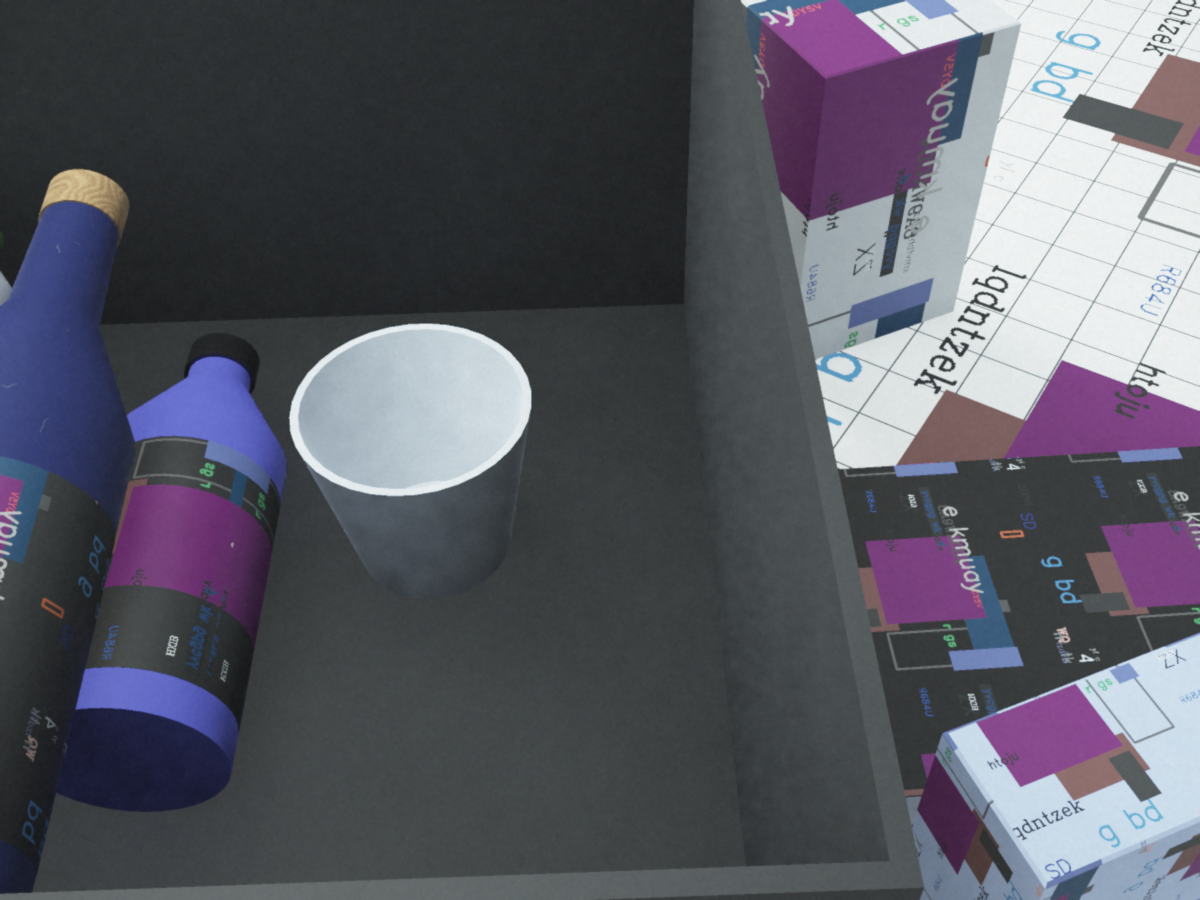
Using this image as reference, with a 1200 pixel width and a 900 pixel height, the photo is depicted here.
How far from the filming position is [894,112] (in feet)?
1.71

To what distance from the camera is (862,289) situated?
59.0cm

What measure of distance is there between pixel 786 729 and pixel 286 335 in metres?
0.38

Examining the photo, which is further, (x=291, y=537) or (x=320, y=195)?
(x=320, y=195)

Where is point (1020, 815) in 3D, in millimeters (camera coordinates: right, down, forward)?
(85, 74, 260)

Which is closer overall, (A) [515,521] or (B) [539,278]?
(A) [515,521]

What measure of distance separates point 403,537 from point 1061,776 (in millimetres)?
271

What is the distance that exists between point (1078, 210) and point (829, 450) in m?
0.48

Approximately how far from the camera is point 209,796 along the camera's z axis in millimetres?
450

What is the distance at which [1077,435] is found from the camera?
575 mm

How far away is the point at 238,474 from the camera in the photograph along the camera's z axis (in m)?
0.49

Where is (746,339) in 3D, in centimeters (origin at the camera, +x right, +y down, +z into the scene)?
(4.4, -3.3, 38.3)

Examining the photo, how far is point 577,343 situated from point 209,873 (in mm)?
291

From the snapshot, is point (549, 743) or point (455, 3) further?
point (455, 3)

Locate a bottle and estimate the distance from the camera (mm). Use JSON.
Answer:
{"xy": [181, 593], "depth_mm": 442}

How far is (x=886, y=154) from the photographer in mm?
537

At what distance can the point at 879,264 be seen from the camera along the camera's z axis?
583mm

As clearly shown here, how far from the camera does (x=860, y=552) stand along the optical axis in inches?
19.42
